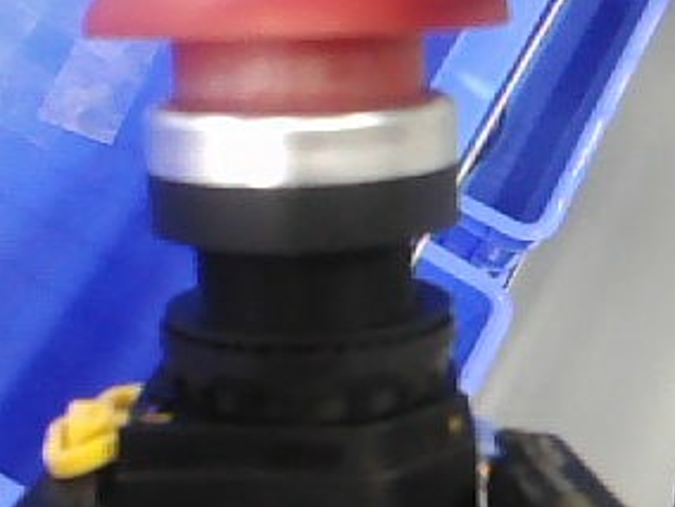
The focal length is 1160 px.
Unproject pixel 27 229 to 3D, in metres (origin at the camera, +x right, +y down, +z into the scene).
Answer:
(-0.113, -0.009, 0.421)

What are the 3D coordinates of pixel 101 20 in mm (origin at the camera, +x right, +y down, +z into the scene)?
(-21, -21, 103)

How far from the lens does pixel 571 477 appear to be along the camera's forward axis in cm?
10.7

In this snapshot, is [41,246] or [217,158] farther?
[41,246]

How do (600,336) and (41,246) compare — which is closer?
(41,246)

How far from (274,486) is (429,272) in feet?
2.623

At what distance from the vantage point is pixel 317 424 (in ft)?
0.348

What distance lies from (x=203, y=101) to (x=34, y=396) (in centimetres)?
31.3

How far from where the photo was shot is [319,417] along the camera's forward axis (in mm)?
107

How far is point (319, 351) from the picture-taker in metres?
0.106

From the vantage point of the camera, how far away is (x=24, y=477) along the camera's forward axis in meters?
0.384

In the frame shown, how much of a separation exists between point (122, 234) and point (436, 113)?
336mm

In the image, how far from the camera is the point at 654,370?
1.376m

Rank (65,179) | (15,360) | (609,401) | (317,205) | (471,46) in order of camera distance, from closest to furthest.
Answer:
(317,205) → (471,46) → (15,360) → (65,179) → (609,401)

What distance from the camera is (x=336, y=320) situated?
4.21 inches

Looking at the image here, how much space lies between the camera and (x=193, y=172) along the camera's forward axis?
4.02 inches

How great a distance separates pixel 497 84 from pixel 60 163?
209mm

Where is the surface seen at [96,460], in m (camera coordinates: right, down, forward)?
(-0.023, 0.019, 0.109)

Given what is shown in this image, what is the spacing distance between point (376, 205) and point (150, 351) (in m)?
0.321

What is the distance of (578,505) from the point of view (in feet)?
0.332

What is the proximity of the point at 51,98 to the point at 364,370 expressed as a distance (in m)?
0.365

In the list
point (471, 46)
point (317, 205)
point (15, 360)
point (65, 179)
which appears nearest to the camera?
point (317, 205)

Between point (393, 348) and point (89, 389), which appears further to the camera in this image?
point (89, 389)
